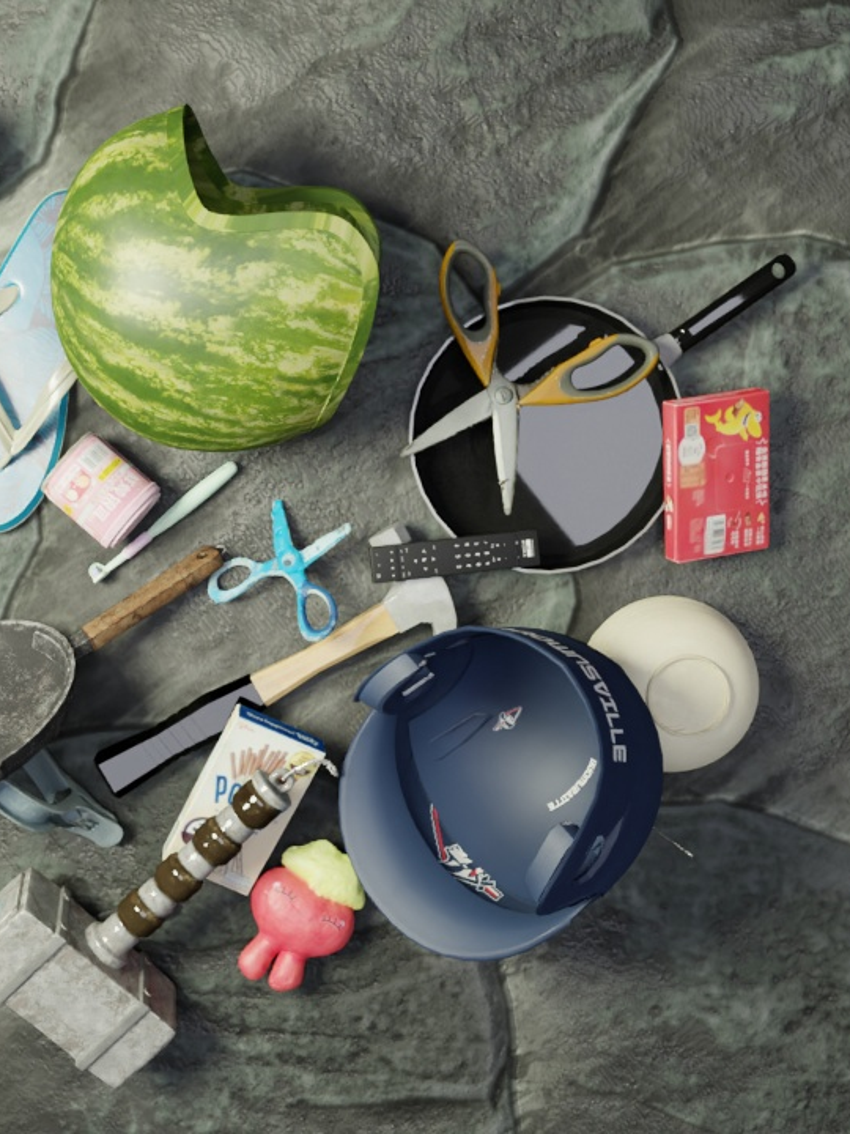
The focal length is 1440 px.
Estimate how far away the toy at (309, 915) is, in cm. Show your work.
Opposite edges: (240, 971), (350, 861)
True size parallel to the image plane ~ 13.1 cm
Apparent size = sqrt((350 - 240)**2 + (971 - 861)**2) = 156 px
Distance = focal length * true size / apparent size = 1440 * 13.1 / 156 = 120.9 cm
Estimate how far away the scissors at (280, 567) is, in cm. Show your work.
Opposite edges: (211, 576), (334, 627)
True size parallel to the image plane ~ 11.0 cm
Apparent size = sqrt((334 - 211)**2 + (627 - 576)**2) = 133 px
Distance = focal length * true size / apparent size = 1440 * 11.0 / 133 = 119.1 cm
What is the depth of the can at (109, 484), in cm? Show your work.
Opposite edges: (64, 455), (140, 522)
True size parallel to the image plane ~ 8.3 cm
Apparent size = sqrt((140 - 64)**2 + (522 - 455)**2) = 101 px
Distance = focal length * true size / apparent size = 1440 * 8.3 / 101 = 118.3 cm
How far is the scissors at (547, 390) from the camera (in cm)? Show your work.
Opposite edges: (442, 256), (656, 367)
True size parallel to the image plane ~ 19.5 cm
Apparent size = sqrt((656 - 442)**2 + (367 - 256)**2) = 241 px
Distance = focal length * true size / apparent size = 1440 * 19.5 / 241 = 116.5 cm
